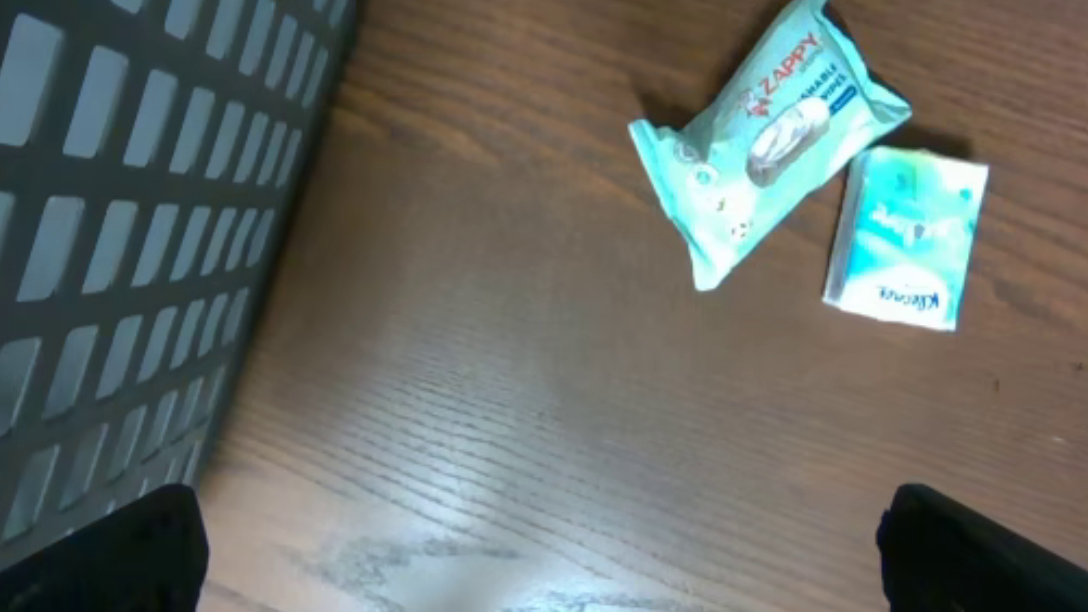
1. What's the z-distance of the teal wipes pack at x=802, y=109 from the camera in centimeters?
29.6cm.
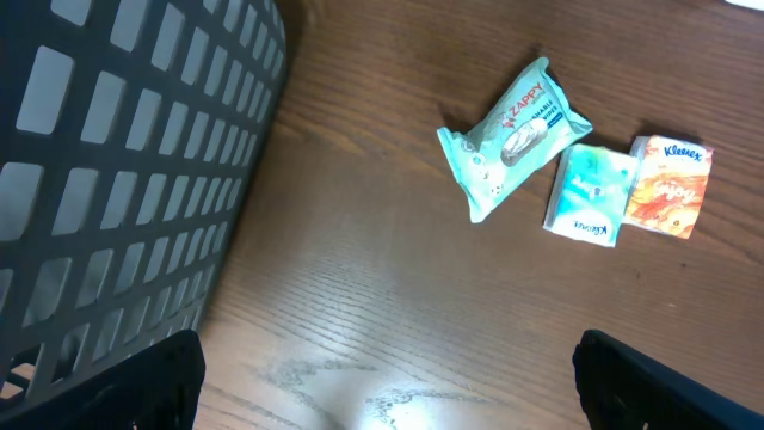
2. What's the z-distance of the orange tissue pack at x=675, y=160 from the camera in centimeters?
29.6cm.
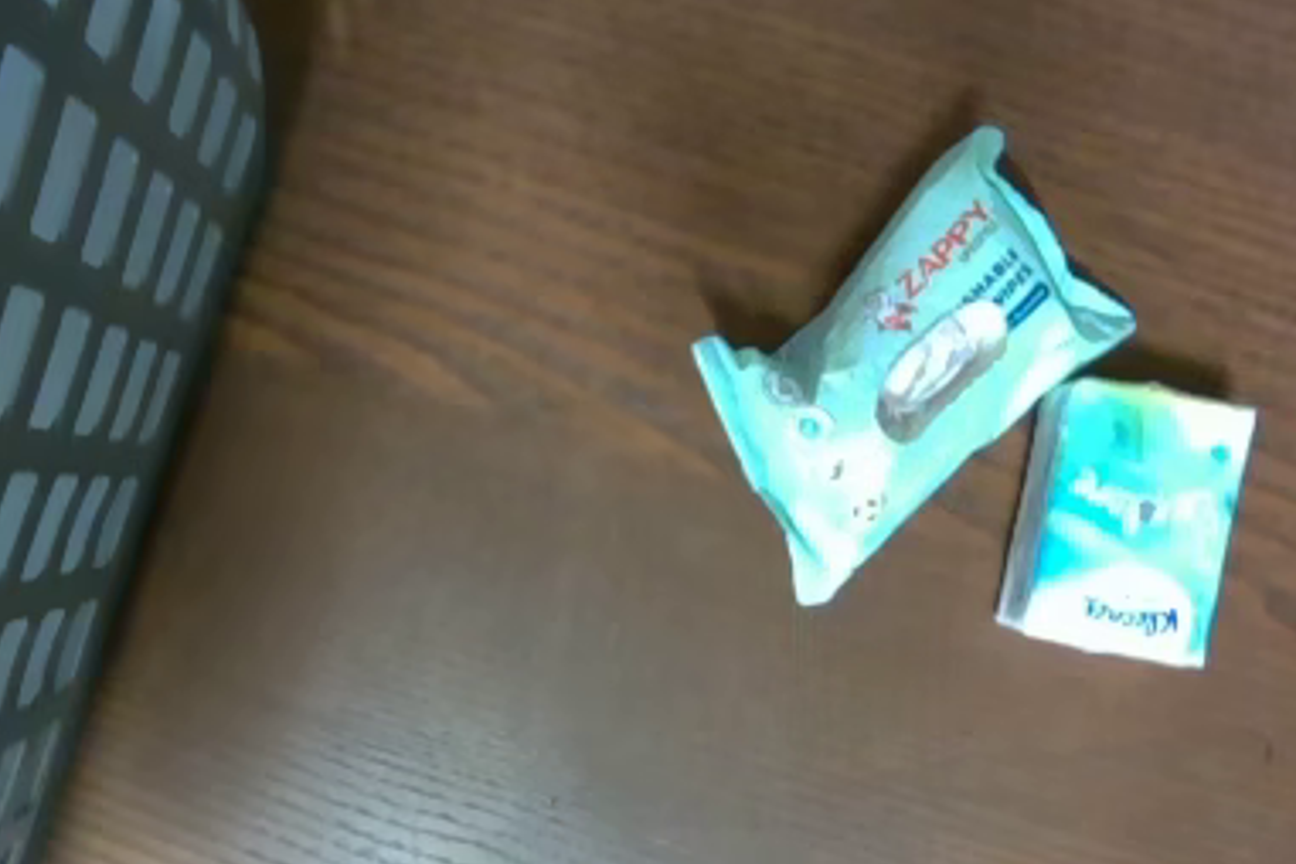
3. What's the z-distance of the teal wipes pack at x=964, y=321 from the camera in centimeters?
29.6cm.
